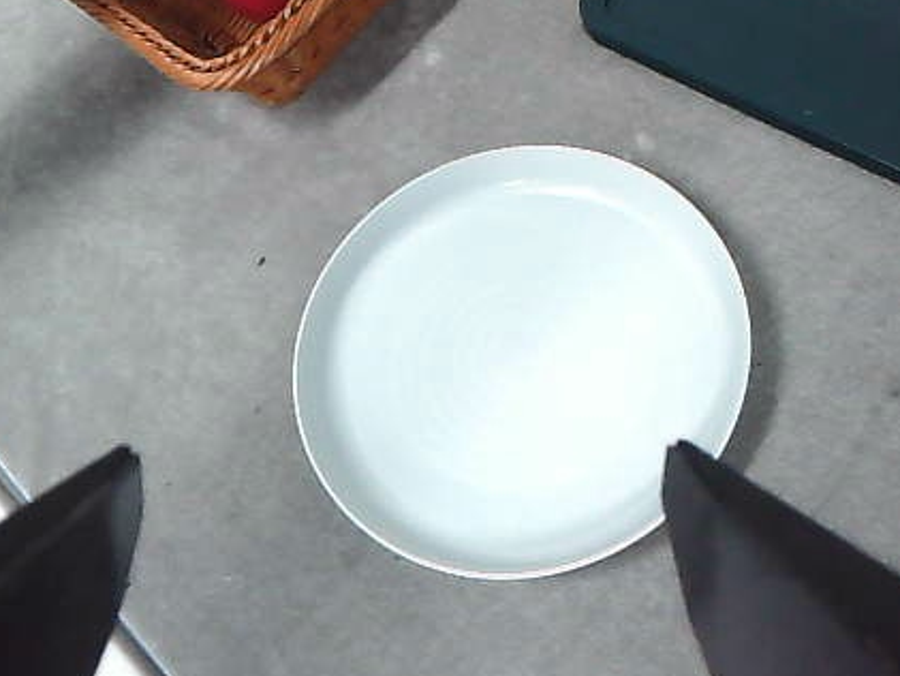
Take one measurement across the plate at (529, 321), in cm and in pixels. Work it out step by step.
Physical size ≈ 18.3 cm
Edges: (370, 536), (667, 185)
Apparent size = √((667 - 370)² + (536 - 185)²) = 460 px
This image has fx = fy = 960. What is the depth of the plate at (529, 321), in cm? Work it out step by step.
Distance from the camera = focal length × physical size / apparent size = 960 × 18.3 / 460 = 38.2 cm
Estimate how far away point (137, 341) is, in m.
0.468
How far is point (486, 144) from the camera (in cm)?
45.7
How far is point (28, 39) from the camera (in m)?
0.614
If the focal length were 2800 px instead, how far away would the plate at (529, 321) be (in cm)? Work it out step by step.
Distance from the camera = focal length × physical size / apparent size = 2800 × 18.3 / 460 = 111.4 cm
